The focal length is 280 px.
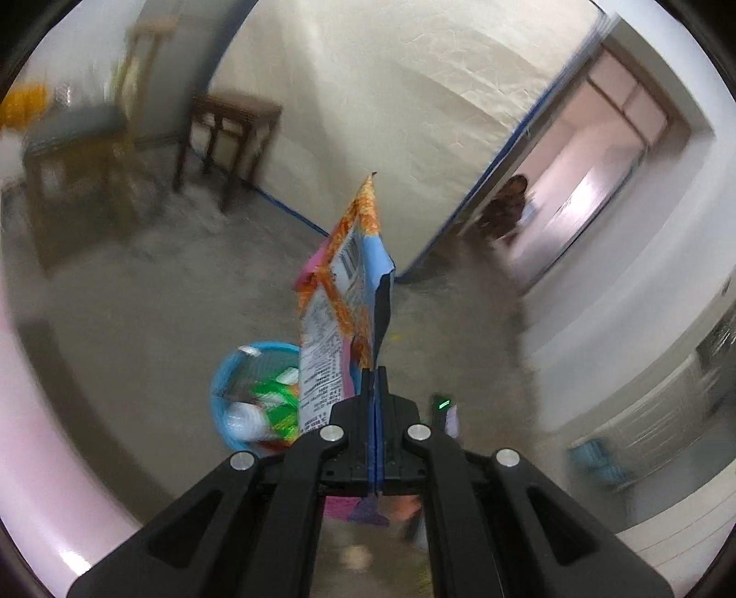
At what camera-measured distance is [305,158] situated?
1080 millimetres

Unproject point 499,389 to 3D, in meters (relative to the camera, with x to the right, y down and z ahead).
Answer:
(0.634, 0.384, 1.225)

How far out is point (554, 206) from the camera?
8.883ft

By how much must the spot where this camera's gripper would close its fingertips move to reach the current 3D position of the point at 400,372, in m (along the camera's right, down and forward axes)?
(0.111, 0.182, 0.832)

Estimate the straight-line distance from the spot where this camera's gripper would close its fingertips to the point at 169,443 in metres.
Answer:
0.59

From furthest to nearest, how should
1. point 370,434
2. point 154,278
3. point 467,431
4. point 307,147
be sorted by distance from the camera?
point 307,147 → point 467,431 → point 154,278 → point 370,434

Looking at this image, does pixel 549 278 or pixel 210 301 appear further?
pixel 549 278

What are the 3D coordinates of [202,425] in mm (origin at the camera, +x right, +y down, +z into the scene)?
(-373, 261, 519)

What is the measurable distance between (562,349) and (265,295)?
5.296ft

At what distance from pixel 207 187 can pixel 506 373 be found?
173.8 cm

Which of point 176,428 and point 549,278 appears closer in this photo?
point 176,428

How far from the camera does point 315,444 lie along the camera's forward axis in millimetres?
76

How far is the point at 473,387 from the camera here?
1125 mm

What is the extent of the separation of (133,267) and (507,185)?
3111 millimetres

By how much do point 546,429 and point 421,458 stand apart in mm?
1525

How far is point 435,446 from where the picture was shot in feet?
0.25

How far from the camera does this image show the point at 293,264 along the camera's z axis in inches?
40.67

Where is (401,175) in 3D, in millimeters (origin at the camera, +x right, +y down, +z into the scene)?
(132, -541, 1042)

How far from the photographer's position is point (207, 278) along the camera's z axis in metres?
0.78

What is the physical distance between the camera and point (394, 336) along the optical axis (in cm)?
106.2

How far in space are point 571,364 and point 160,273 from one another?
6.269 ft

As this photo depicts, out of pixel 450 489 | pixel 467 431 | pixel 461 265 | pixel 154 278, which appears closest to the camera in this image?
pixel 450 489

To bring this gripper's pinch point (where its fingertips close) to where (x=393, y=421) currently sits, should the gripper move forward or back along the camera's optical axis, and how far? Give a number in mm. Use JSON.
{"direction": "back", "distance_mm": 40}

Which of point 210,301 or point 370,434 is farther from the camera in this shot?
point 210,301

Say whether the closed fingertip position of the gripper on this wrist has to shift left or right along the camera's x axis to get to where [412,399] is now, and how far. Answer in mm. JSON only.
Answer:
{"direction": "right", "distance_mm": 149}

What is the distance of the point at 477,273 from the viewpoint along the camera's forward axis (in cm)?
205.2

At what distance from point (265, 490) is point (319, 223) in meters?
1.27
